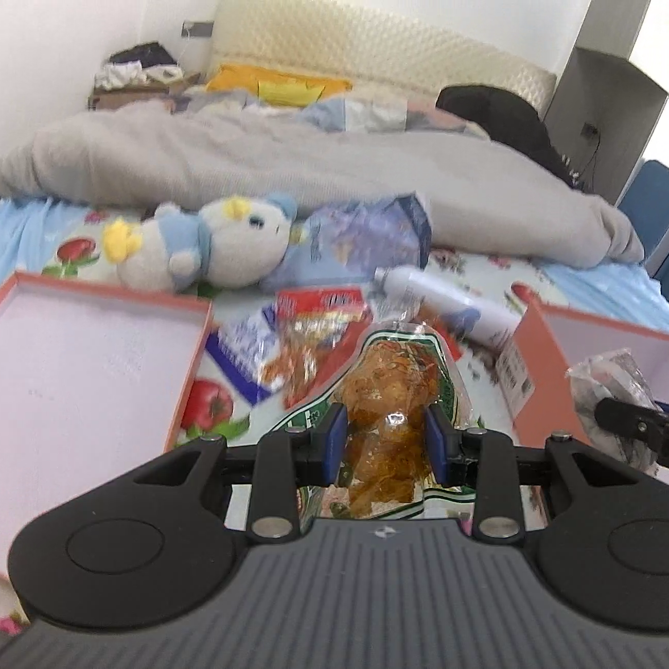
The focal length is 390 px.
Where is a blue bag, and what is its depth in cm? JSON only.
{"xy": [367, 237], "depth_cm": 53.6}
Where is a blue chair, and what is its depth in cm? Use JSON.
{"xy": [655, 196], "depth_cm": 153.7}
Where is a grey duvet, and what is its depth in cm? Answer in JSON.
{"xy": [285, 155], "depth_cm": 68.0}
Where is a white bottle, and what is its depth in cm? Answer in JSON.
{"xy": [450, 304], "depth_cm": 51.3}
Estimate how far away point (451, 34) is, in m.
1.514
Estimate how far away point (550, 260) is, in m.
0.822
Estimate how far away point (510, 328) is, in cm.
50.5
